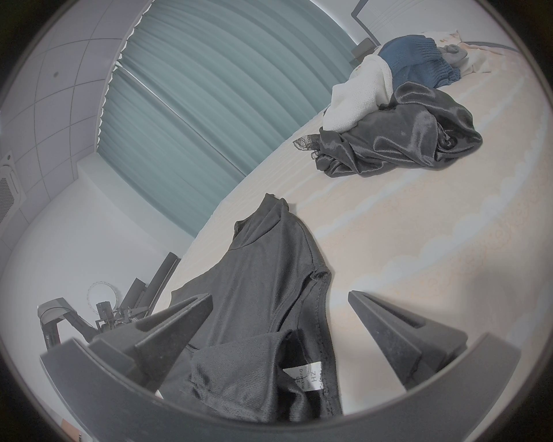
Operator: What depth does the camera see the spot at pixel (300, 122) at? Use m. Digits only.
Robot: 1.221
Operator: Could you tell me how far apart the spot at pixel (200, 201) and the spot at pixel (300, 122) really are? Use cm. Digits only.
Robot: 160.2
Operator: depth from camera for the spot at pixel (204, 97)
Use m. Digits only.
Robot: 1.113
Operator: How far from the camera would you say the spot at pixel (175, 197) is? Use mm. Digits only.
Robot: 1921
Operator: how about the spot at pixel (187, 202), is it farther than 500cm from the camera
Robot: no
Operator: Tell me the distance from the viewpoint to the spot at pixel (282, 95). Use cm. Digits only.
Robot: 108.3
